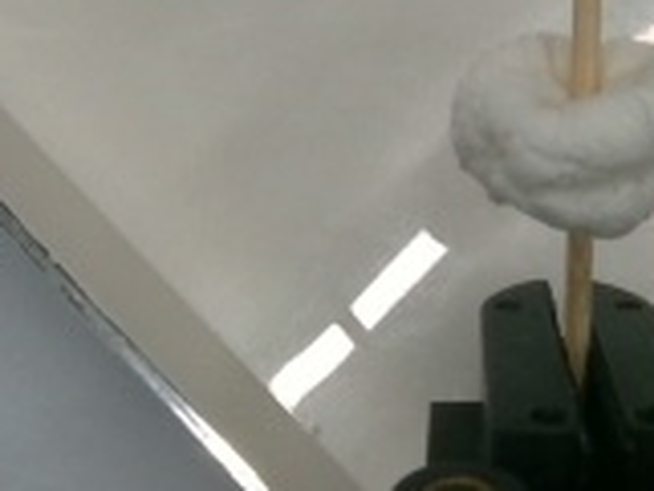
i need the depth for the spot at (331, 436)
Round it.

roughly 11 centimetres

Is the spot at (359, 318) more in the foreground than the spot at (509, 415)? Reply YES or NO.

NO

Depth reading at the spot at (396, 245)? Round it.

roughly 12 centimetres

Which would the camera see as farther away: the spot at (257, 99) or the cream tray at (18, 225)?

the spot at (257, 99)

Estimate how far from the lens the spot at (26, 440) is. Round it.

roughly 12 centimetres

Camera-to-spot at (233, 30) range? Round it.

roughly 13 centimetres

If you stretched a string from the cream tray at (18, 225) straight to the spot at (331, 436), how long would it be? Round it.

roughly 4 centimetres

